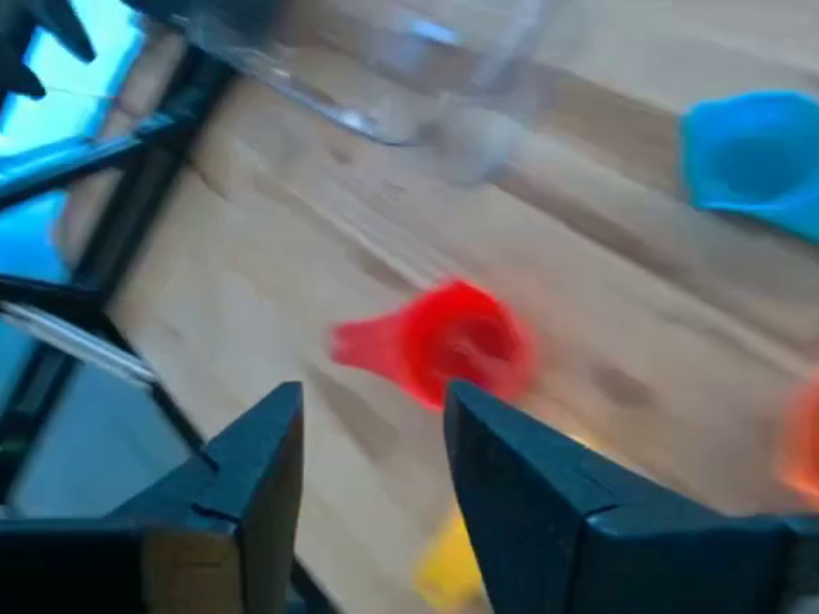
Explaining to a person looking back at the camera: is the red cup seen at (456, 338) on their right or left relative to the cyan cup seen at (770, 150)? Right
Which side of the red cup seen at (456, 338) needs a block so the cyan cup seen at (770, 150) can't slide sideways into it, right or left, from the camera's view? Right
